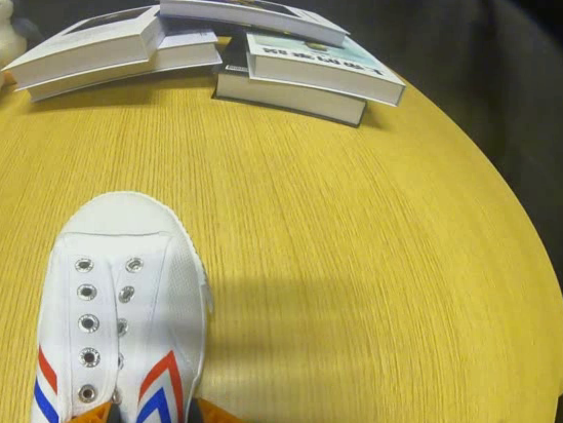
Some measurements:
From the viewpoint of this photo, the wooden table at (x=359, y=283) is 8.6 in away.
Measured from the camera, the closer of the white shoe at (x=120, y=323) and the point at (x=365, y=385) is the white shoe at (x=120, y=323).
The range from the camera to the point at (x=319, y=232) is 9.4 in.
